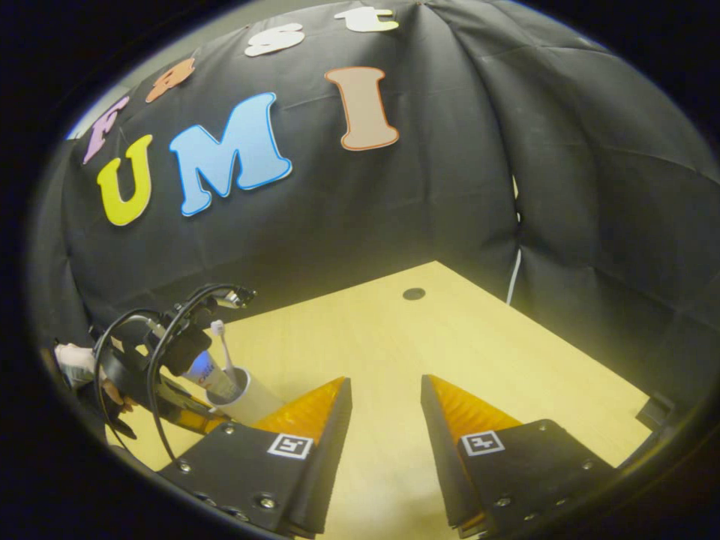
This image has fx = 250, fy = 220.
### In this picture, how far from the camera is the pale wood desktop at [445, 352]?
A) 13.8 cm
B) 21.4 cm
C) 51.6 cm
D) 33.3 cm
D) 33.3 cm

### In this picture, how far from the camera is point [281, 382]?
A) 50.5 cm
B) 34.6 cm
B) 34.6 cm

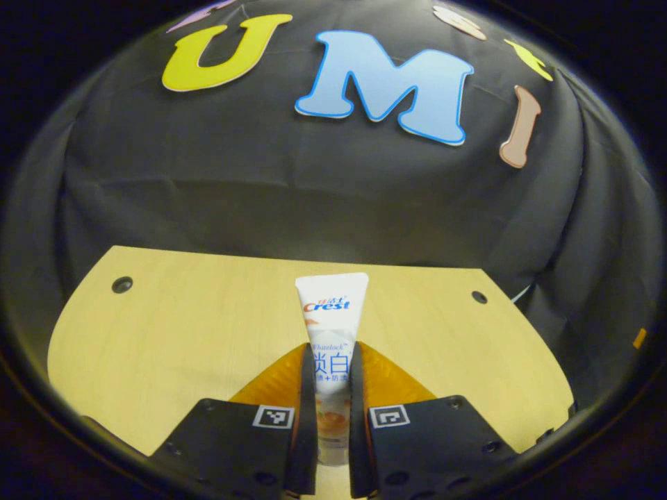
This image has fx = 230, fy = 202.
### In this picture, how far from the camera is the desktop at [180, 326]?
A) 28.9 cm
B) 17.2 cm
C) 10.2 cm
A) 28.9 cm

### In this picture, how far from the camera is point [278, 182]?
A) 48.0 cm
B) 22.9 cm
A) 48.0 cm

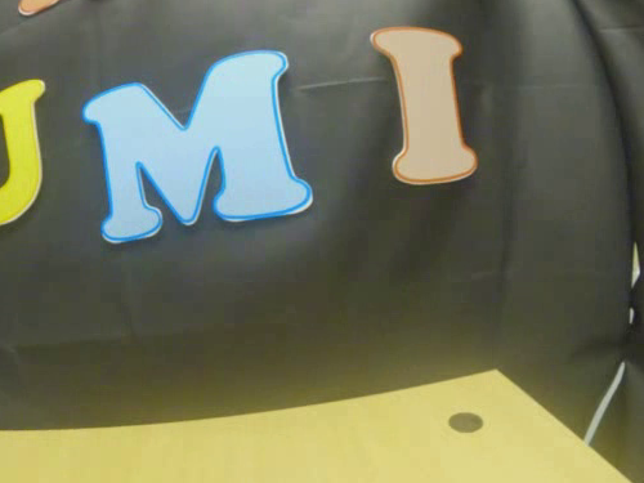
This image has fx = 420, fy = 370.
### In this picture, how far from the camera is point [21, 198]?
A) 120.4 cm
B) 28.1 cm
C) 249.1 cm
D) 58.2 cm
D) 58.2 cm

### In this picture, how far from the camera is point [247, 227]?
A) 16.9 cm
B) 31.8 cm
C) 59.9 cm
C) 59.9 cm

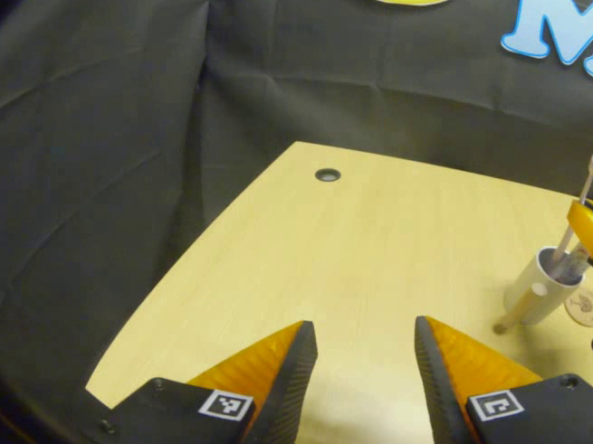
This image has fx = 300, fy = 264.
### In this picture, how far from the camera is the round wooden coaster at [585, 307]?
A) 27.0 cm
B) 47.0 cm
A) 27.0 cm

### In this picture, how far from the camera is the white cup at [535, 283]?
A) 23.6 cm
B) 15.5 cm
A) 23.6 cm

